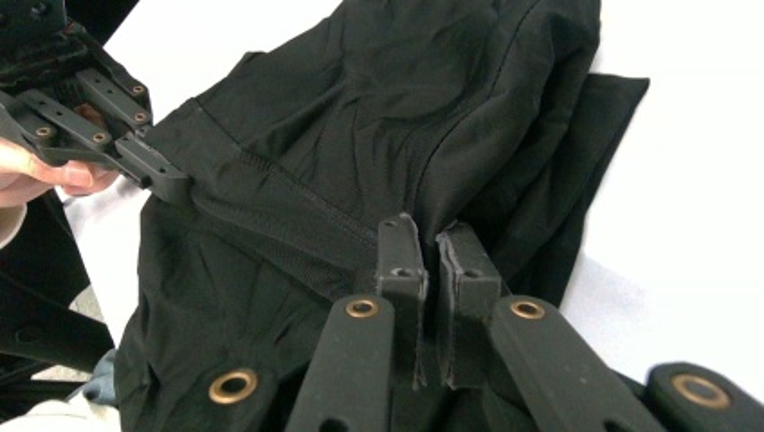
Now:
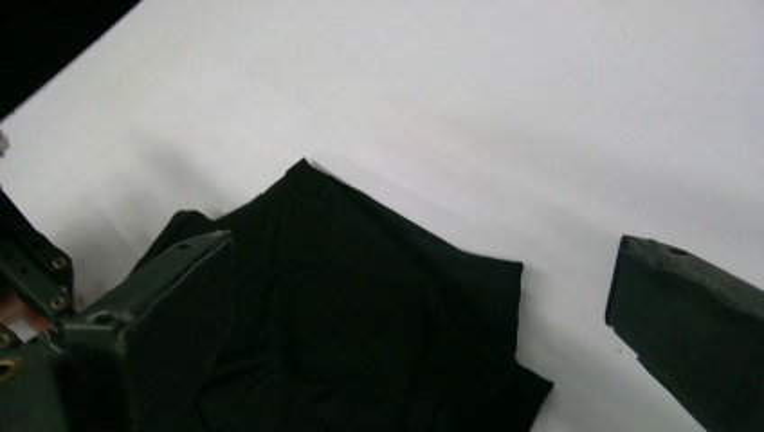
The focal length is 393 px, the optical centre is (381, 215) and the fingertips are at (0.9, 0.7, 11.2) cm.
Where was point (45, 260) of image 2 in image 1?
[126, 86]
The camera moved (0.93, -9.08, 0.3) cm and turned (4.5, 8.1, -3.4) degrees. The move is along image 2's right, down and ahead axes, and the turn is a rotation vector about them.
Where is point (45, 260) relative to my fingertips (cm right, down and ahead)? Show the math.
Same point in image 1: (126, 86)
Lens distortion: small
With the camera's turn undone = (126, 86) rotated by (-4.5, -8.1, 3.4) degrees = (55, 90)
Shift in y = 90 − 260 = -170 px
Pixels from centre = 90 − 215 = -125 px
Depth = (focal length × move down − pixels from centre × move ahead) / shift = (393 × (-9.08) − (-125) × 0.3) / (-170) = (-3568.44 − (-37.5)) / (-170) = -3530.94 / (-170) = 20.8 cm
Right of the camera ≈ -18.0 cm
Down from the camera ≈ 2.4 cm
From the fingertips = (right, down, depth) − fingertips = (-18.0, 2.4, 20.8) − (0.9, 0.7, 11.2) = (-18.9, 1.7, 9.6) cm
Between the fingers? no
